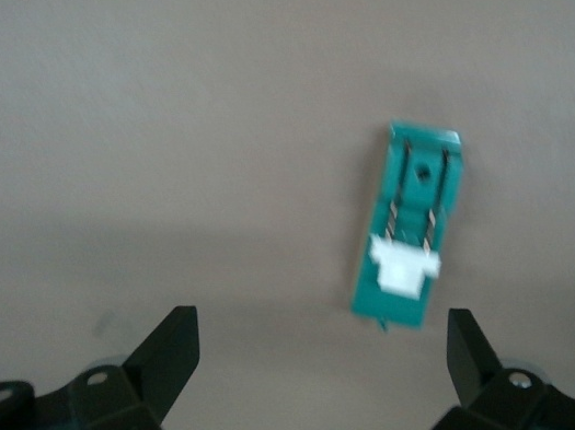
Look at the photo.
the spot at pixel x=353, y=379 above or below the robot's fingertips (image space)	below
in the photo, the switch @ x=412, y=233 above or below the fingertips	above
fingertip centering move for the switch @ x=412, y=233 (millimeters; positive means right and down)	+46, -20
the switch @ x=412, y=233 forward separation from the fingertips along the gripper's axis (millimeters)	80
